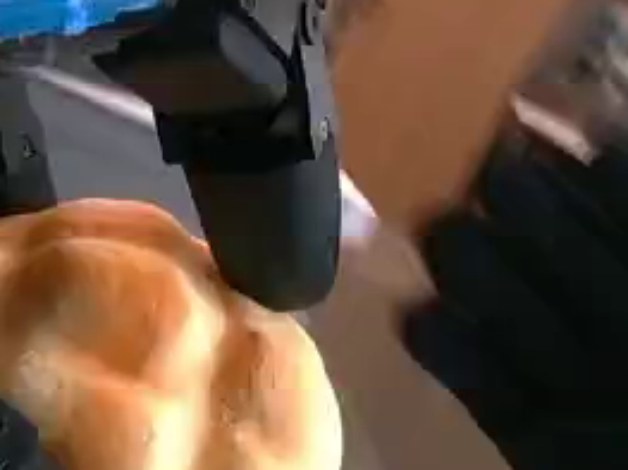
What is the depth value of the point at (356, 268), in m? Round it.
Its depth is about 4.03 metres.
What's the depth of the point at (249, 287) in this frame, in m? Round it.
0.15 metres or so.
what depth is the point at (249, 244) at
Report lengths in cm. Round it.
Roughly 15 centimetres.
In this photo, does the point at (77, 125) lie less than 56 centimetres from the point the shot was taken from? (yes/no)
no
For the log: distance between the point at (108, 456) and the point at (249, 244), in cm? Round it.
Around 4 centimetres, point to point.
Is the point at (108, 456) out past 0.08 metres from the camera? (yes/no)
yes
